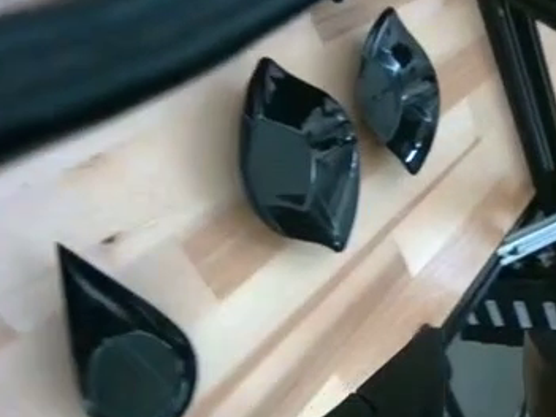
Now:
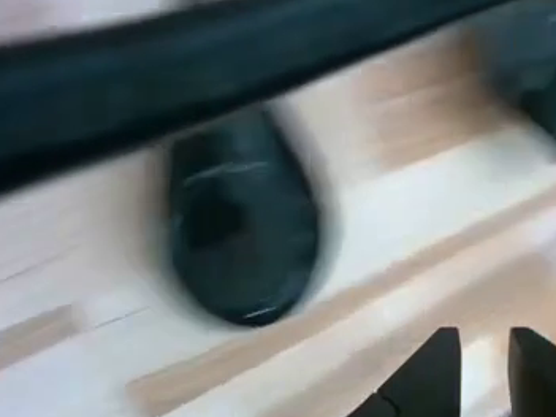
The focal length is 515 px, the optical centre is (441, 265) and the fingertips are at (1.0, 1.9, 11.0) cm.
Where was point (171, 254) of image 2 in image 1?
[88, 406]
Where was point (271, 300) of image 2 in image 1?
[168, 411]
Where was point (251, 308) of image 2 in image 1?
out of view
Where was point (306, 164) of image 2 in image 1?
[164, 318]
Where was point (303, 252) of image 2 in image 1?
[180, 374]
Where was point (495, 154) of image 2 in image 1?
[291, 260]
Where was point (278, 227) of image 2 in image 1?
[158, 365]
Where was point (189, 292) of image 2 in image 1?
out of view
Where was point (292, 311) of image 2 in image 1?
[183, 415]
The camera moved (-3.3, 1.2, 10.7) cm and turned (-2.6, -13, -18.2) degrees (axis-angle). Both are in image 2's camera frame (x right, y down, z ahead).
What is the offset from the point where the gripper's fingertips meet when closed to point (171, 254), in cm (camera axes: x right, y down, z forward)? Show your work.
In image 1: (88, 406)
Lens distortion: too large to triangulate
Estimated depth ≈ 13.9 cm
Right of the camera = (x - centre x) · depth / focal length = (171 - 441) · 13.9 / 515 = -7.3 cm
Down from the camera = (y - centre y) · depth / focal length = (254 - 265) · 13.9 / 515 = -0.3 cm
From the fingertips = (right, down, depth) - fingertips = (-7.3, -0.3, 13.9) - (1.0, 1.9, 11.0) = (-8.3, -2.2, 2.9) cm
Would the fingertips close on that exact spot? no
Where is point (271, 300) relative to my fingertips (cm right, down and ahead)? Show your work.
In image 1: (168, 411)
Lens distortion: small
Corrected for the turn = (168, 411) rotated by (2.6, 13, 18.2) degrees = (279, 308)
Shift in x = 279 - 271 = 8 px, too small to triangulate
Estimated depth ≈ 15.8 cm
Right of the camera = (x - centre x) · depth / focal length = (271 - 441) · 15.8 / 515 = -5.2 cm
Down from the camera = (y - centre y) · depth / focal length = (300 - 265) · 15.8 / 515 = 1.1 cm
From the fingertips = (right, down, depth) - fingertips = (-5.2, 1.1, 15.8) - (1.0, 1.9, 11.0) = (-6.2, -0.8, 4.8) cm
Would the fingertips close on that exact spot? no
